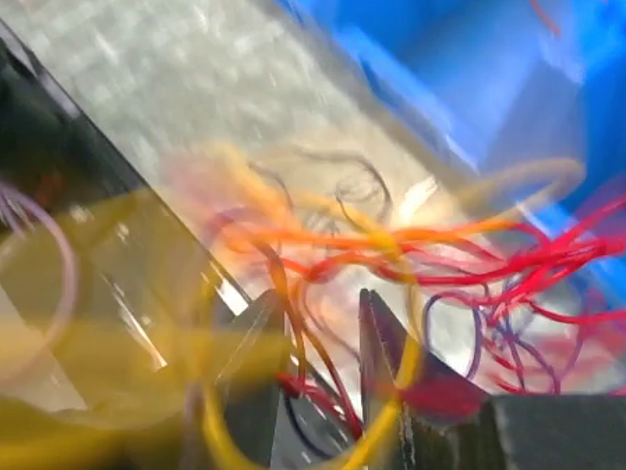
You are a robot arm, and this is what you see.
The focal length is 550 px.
Depth comparison of the spot at x=601, y=331 and the spot at x=310, y=200: the farther is the spot at x=310, y=200.
Given the spot at x=82, y=290 and the spot at x=46, y=99, the farther one from the lens is the spot at x=46, y=99.
In the depth comparison of the spot at x=474, y=370 and the spot at x=74, y=225, the closer one is the spot at x=474, y=370.
Along the camera's viewing axis, the spot at x=301, y=105 is 0.38 meters out.
The actual distance between the spot at x=310, y=200 and the spot at x=301, y=105 is close to 0.08 meters.
The distance separating the spot at x=474, y=370 and the spot at x=601, y=331 is roughly 0.07 meters.
A string stretched from the spot at x=82, y=290 to the spot at x=74, y=225 would measure 0.06 meters.
